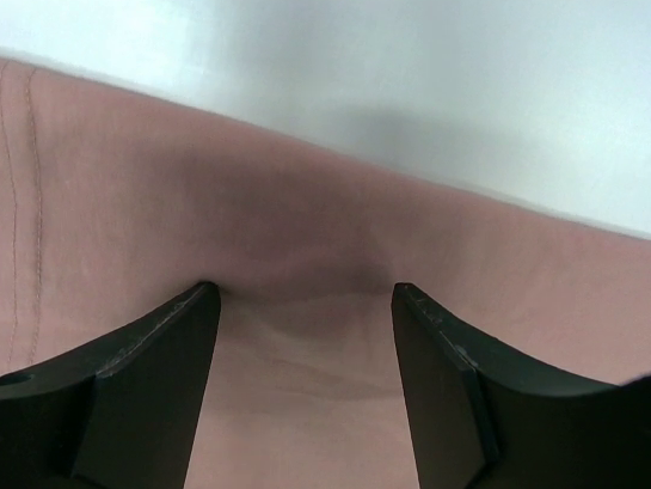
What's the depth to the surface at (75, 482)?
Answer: 0.067 metres
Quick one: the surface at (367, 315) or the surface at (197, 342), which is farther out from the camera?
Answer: the surface at (367, 315)
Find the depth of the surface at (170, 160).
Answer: 0.131 metres
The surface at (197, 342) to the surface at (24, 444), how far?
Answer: 0.074 metres
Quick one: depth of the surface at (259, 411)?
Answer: 0.175 metres
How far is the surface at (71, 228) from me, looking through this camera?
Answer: 0.138 metres
